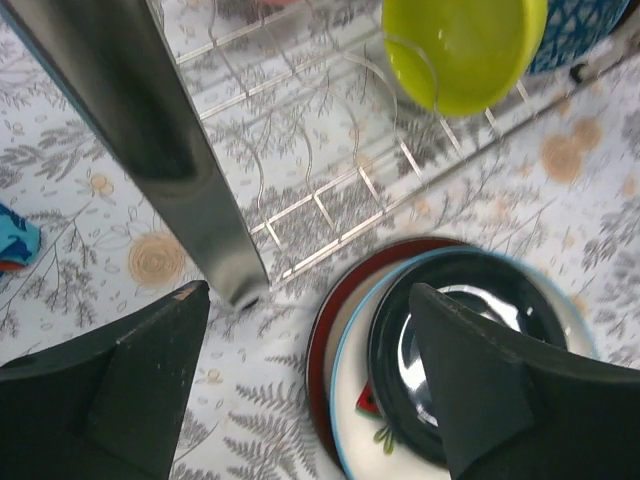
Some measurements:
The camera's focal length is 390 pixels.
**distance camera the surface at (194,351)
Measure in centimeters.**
13.5

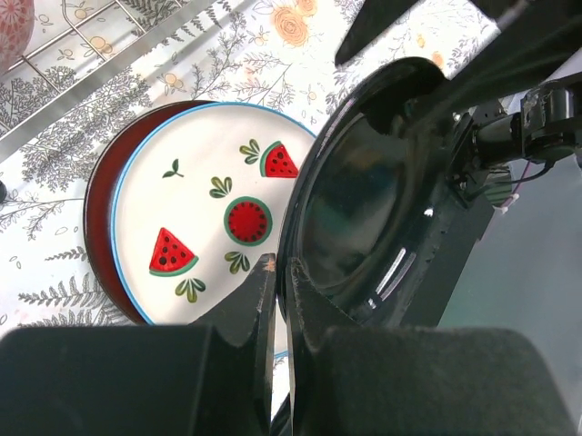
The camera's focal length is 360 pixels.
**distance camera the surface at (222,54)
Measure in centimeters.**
33.7

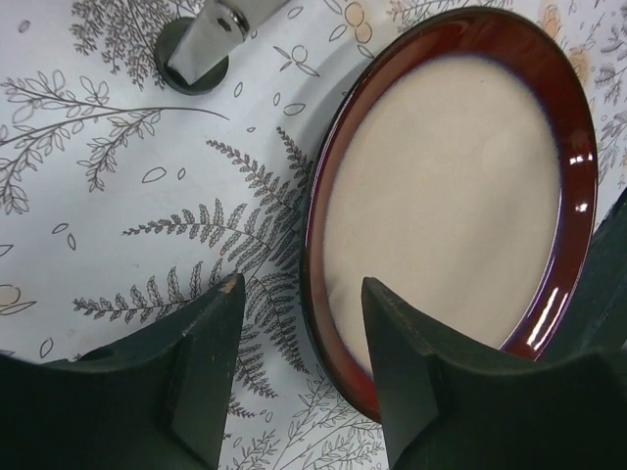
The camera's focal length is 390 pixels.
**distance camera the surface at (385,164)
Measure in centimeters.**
17.8

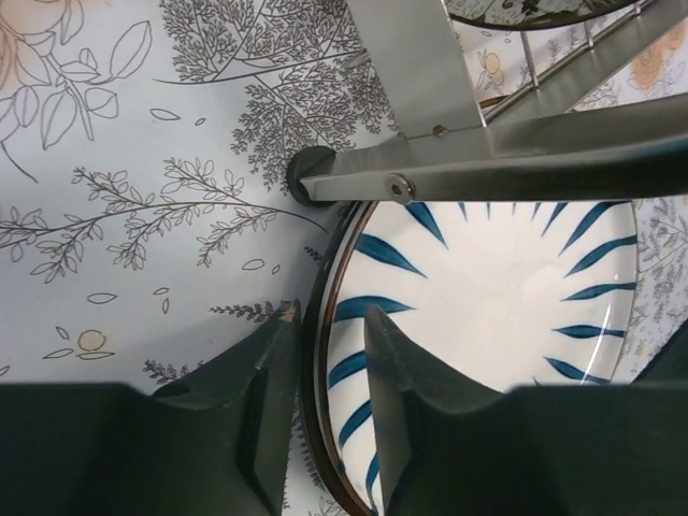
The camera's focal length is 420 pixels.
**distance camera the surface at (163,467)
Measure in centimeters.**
3.7

